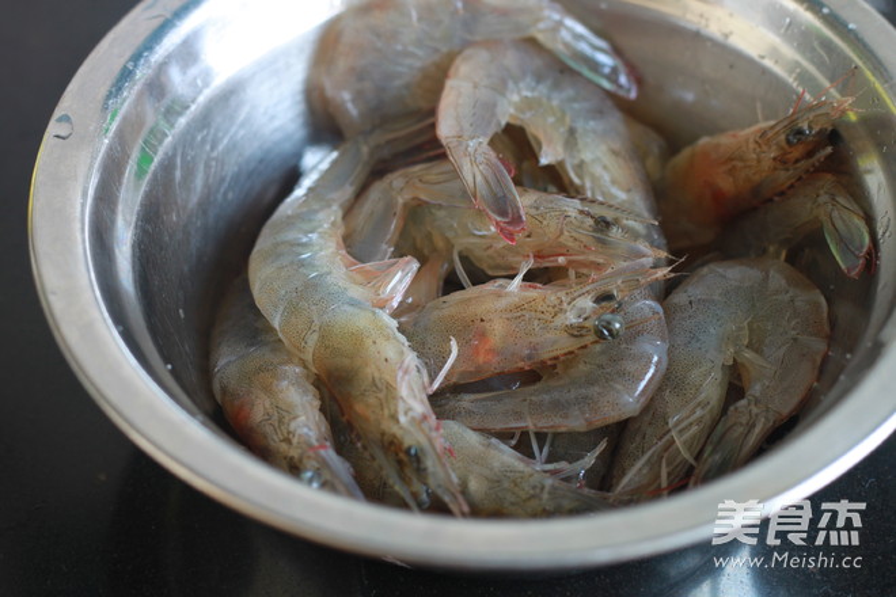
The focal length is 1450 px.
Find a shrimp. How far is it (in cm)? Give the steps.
Location: (352, 319)
Opposite edges: (306, 178), (414, 506)
Apparent size = sqrt((414 - 306)**2 + (506 - 178)**2) = 345 px
Physical size ~ 8.9 cm
Distance from the camera = focal length * physical size / apparent size = 1450 * 8.9 / 345 = 37.4 cm
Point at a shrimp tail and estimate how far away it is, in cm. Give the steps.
Location: (488, 185)
Opposite edges: (459, 139), (519, 232)
Apparent size = sqrt((519 - 459)**2 + (232 - 139)**2) = 111 px
Physical size ~ 3.1 cm
Distance from the camera = focal length * physical size / apparent size = 1450 * 3.1 / 111 = 40.5 cm
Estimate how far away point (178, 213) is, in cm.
40.8
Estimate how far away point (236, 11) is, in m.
0.414
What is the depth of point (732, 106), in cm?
44.2
